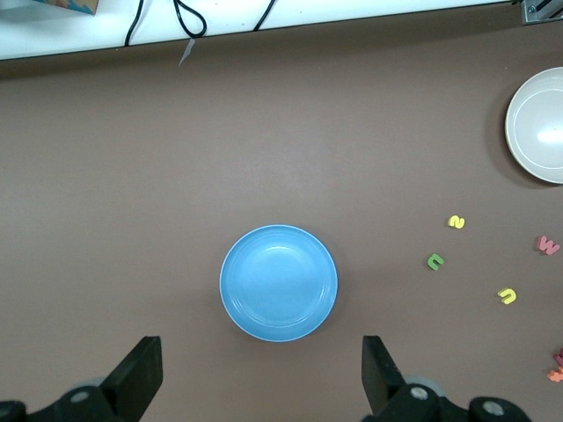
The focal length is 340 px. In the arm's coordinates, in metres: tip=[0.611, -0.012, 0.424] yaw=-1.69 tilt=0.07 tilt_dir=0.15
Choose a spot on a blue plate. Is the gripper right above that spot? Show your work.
Blue plate: at (278, 281)
Going straight down, the gripper lands at: (283, 245)
Gap right in the image ~ -0.010 m
Gap up in the image ~ -0.063 m
Image right, in the arm's axes = (cos(yaw), sin(yaw)) = (cos(-1.69), sin(-1.69)) = (-0.119, -0.993)
Image up, in the arm's axes = (-sin(yaw), cos(yaw)) = (0.993, -0.119)
Move = gap right * image right + gap up * image up = -0.010 * (-0.119, -0.993) + (-0.063) * (0.993, -0.119) = (-0.061, 0.017) m
New position = tip + move = (0.611, -0.012) + (-0.061, 0.017) = (0.550, 0.005) m
Distance to move = sqrt((-0.061)**2 + 0.017**2) = 0.063 m
Lined up (within 0.02 m)? 0.063 >= 0.02, so no
